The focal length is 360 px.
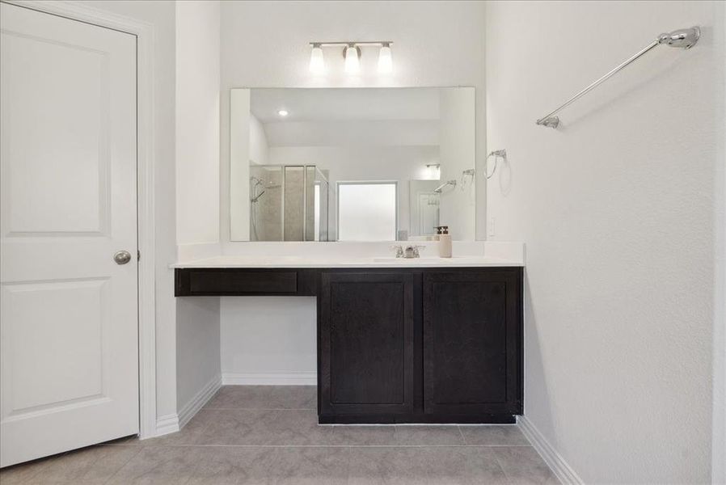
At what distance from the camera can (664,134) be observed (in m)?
0.93

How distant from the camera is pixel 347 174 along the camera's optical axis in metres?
2.37

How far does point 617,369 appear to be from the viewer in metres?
1.11

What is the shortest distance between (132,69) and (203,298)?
125cm

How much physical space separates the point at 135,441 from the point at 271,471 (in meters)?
0.72

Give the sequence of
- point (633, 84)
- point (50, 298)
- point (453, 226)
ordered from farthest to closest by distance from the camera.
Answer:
point (453, 226), point (50, 298), point (633, 84)

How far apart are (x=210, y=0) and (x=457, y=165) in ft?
6.08

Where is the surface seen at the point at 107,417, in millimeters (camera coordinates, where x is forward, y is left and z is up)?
(1663, 1176, -807)

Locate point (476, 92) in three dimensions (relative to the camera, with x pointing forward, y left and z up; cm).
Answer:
(235, -74, 98)

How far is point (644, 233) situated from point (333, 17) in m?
2.21

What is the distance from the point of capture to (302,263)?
5.97 feet

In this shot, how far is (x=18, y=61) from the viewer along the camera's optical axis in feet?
4.95

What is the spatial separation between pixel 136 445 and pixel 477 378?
1.65 m

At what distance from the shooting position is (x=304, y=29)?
236 centimetres

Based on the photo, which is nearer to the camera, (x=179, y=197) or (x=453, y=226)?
(x=179, y=197)

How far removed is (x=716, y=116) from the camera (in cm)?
80

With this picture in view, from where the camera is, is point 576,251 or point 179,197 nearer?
point 576,251

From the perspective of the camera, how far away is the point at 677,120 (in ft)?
2.92

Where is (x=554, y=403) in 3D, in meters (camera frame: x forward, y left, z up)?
(1.51, -0.80, -0.68)

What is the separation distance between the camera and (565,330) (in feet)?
4.63

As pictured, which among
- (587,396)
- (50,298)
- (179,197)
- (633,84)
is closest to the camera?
(633,84)

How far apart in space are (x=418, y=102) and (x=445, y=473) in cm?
208

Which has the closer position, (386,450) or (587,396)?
(587,396)
